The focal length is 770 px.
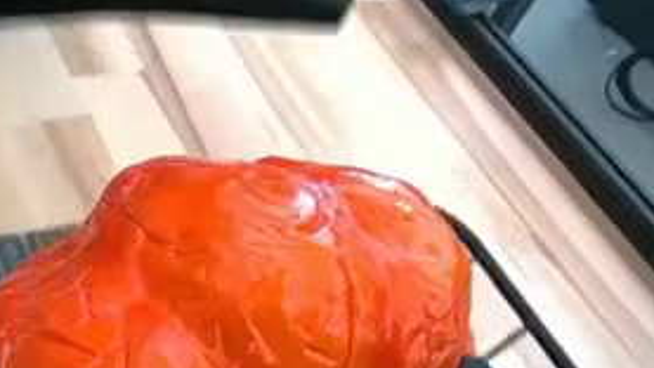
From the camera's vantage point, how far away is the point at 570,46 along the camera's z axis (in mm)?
2475

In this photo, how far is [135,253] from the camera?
8.8cm

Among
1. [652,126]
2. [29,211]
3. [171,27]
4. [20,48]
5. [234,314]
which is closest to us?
[234,314]

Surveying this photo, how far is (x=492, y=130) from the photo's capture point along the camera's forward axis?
547mm

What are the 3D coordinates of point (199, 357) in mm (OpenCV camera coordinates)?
(-14, 19, 84)

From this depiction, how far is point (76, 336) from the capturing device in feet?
0.273

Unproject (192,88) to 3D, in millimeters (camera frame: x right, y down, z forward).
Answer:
(-82, -58, 462)

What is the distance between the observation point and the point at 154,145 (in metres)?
0.420

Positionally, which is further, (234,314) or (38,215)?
(38,215)

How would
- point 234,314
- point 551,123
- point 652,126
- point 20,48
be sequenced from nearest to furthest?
point 234,314 < point 20,48 < point 551,123 < point 652,126

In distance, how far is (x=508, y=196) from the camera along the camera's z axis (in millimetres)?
508

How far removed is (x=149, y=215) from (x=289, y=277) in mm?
18

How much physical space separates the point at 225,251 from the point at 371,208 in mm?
19

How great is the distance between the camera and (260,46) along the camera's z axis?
0.515 m

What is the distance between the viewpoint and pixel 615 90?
2377 millimetres

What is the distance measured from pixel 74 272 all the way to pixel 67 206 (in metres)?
0.297

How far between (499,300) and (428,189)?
8.0cm

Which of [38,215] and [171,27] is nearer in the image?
[38,215]

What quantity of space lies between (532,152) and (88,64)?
0.296 meters

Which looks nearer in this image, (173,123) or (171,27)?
(173,123)

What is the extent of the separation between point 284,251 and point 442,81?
490 mm

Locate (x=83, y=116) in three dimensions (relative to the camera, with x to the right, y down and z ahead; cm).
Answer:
(-13.5, -3.8, 41.3)

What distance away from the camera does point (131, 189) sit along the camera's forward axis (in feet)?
0.305
